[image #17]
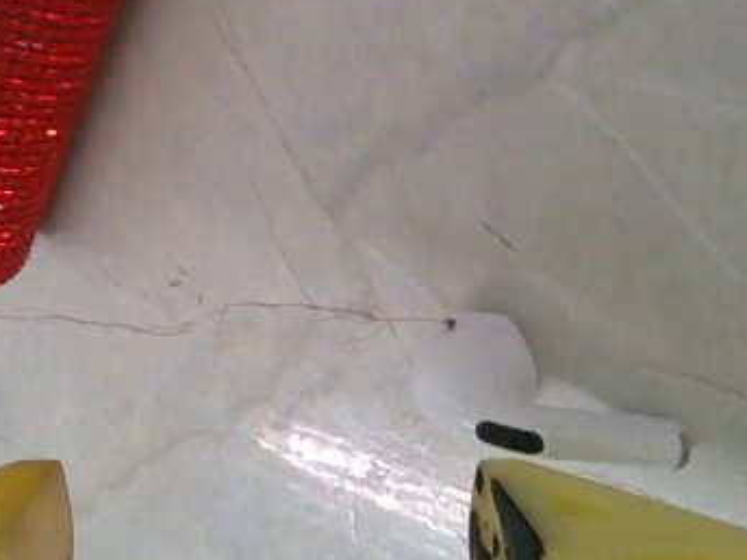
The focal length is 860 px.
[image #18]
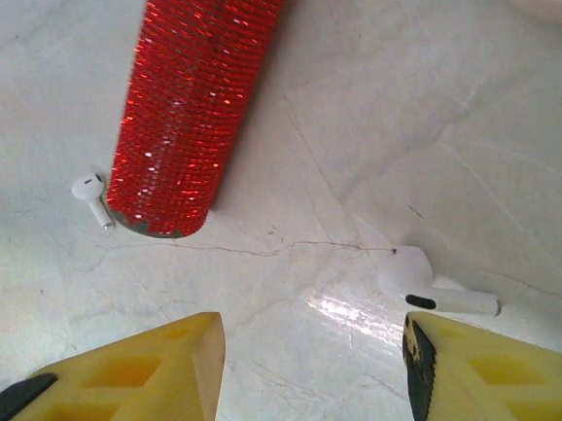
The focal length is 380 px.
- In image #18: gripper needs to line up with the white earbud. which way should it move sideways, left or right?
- Right.
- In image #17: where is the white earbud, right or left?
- Right.
